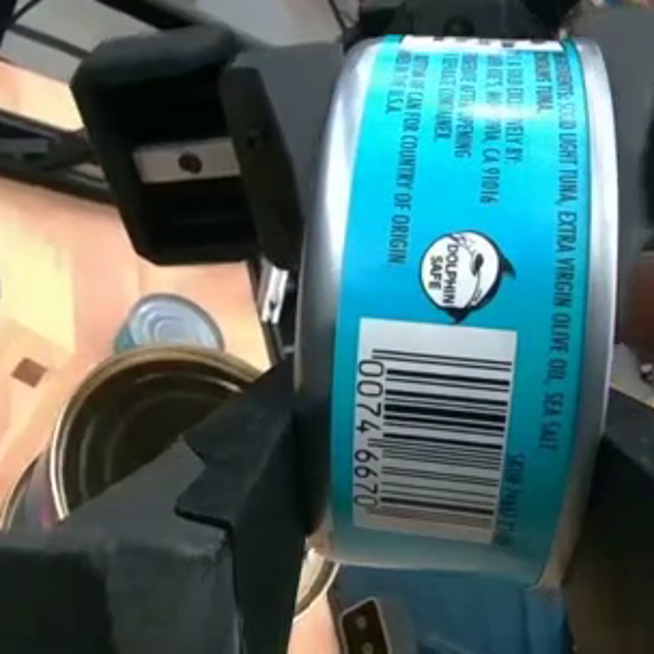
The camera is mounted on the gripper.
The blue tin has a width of 3.4 cm.
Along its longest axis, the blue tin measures 6.7 cm.
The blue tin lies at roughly 7.6 cm from the camera.
